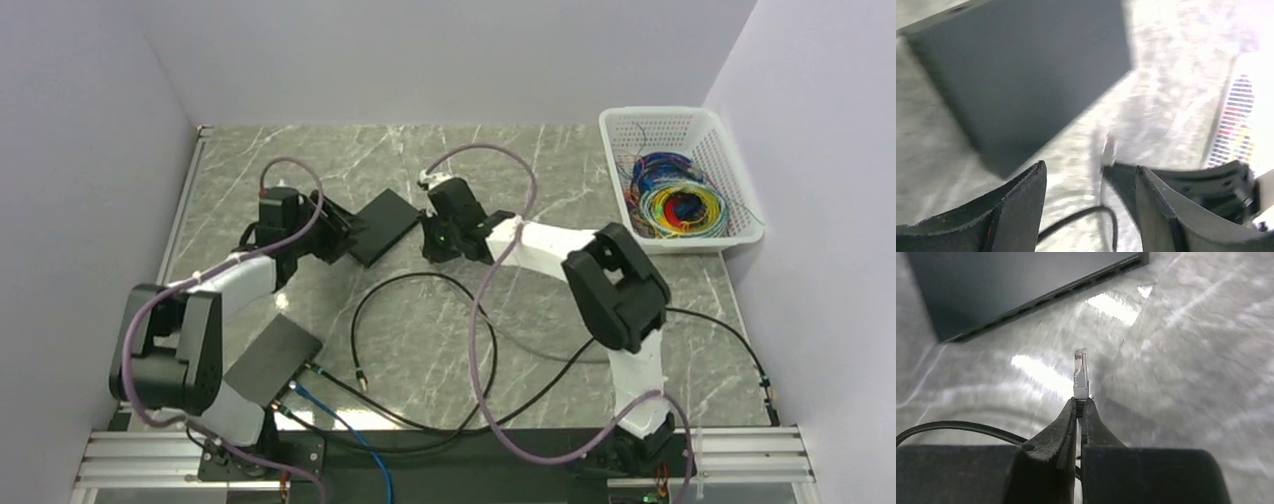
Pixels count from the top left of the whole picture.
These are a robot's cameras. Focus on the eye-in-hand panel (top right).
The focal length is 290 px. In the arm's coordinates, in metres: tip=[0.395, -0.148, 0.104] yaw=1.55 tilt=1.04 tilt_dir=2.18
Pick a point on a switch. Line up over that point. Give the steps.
Switch: at (1022, 61)
Where the gripper would land: (1015, 143)
Offset right in the picture ~ 0.009 m
Offset up in the picture ~ 0.051 m
Picture right, in the arm's axes = (cos(yaw), sin(yaw)) = (cos(1.55), sin(1.55)) = (0.021, 1.000)
Picture up, in the arm's axes = (-sin(yaw), cos(yaw)) = (-1.000, 0.021)
Move = offset right * picture right + offset up * picture up = 0.009 * (0.021, 1.000) + 0.051 * (-1.000, 0.021) = (-0.051, 0.010) m
Target = tip + move = (0.395, -0.148) + (-0.051, 0.010) = (0.344, -0.138) m
Length of the move = sqrt((-0.051)**2 + 0.010**2) = 0.052 m
Lined up before the move (within 0.02 m)? 0.052 >= 0.02, so no
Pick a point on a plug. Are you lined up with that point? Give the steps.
Plug: at (1108, 150)
Where the gripper would land: (1015, 143)
Offset right in the picture ~ 0.100 m
Offset up in the picture ~ -0.037 m
Picture right, in the arm's axes = (cos(yaw), sin(yaw)) = (cos(1.55), sin(1.55)) = (0.021, 1.000)
Picture up, in the arm's axes = (-sin(yaw), cos(yaw)) = (-1.000, 0.021)
Move = offset right * picture right + offset up * picture up = 0.100 * (0.021, 1.000) + (-0.037) * (-1.000, 0.021) = (0.039, 0.099) m
Target = tip + move = (0.395, -0.148) + (0.039, 0.099) = (0.434, -0.049) m
Length of the move = sqrt(0.039**2 + 0.099**2) = 0.106 m
Lined up (within 0.02 m)? 0.106 >= 0.02, so no
